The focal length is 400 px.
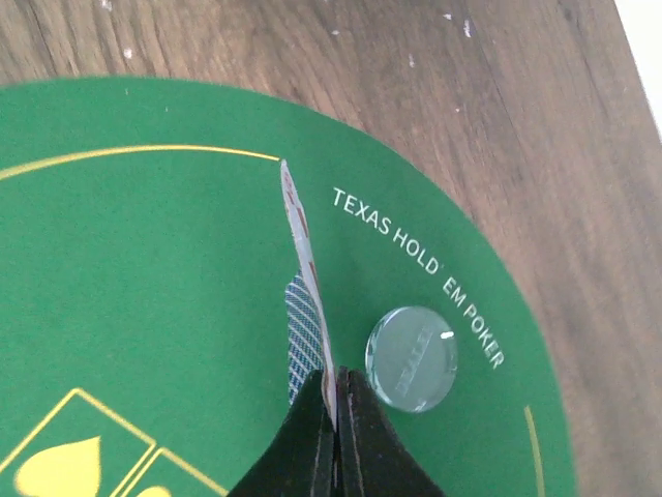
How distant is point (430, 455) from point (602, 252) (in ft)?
0.79

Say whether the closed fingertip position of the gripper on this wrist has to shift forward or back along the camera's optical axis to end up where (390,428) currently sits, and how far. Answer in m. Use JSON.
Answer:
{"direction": "back", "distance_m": 0.029}

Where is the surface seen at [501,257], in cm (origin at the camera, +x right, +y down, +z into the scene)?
(12.5, 0.6, 29.2)

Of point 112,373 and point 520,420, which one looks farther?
point 520,420

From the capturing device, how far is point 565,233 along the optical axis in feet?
1.08

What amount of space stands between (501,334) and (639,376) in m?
0.17

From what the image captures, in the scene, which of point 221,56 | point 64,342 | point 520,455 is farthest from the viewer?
point 520,455

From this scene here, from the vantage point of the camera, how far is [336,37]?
0.841 ft

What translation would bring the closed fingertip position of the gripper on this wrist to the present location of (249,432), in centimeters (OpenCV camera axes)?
(-4.1, 5.6, 10.2)

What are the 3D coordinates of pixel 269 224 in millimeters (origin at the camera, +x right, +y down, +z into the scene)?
(-32, -13, 217)

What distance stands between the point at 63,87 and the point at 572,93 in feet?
1.28

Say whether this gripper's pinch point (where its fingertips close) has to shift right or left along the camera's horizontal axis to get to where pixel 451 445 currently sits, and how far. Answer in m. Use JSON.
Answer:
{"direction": "right", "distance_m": 0.074}

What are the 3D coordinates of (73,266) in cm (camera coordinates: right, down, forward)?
(-11.2, 0.8, 17.6)

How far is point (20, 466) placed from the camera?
158mm

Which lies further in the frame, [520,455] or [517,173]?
[517,173]

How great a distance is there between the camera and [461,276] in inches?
10.65

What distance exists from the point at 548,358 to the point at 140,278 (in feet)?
0.92

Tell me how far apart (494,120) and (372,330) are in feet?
0.64

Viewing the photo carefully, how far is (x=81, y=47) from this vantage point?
7.51 inches

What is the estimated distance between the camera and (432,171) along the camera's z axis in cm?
27.6

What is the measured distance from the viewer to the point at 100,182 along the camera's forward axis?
185 mm

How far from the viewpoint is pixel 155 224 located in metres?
0.19

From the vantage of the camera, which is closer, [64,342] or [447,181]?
[64,342]

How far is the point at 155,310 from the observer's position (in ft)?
0.61

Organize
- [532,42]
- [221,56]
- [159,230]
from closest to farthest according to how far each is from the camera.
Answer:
[159,230]
[221,56]
[532,42]

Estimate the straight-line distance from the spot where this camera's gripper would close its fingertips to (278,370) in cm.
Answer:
12.0

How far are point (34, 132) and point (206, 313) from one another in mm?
111
